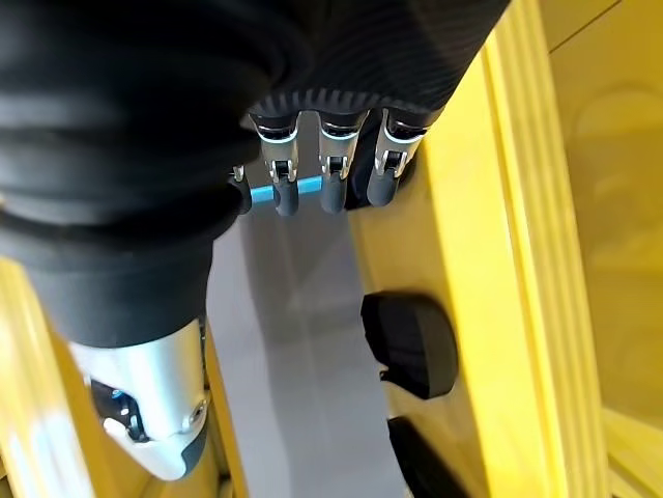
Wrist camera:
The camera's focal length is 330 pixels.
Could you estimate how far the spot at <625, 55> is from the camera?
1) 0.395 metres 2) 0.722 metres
1) 0.395 metres
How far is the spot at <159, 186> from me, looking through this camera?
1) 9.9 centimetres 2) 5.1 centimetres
2) 5.1 centimetres
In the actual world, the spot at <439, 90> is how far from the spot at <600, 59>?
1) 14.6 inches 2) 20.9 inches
2) 20.9 inches
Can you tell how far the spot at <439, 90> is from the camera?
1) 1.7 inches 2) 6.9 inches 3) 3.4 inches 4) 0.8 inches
3) 3.4 inches
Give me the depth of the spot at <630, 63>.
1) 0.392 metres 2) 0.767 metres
1) 0.392 metres
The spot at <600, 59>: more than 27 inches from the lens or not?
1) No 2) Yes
1) No
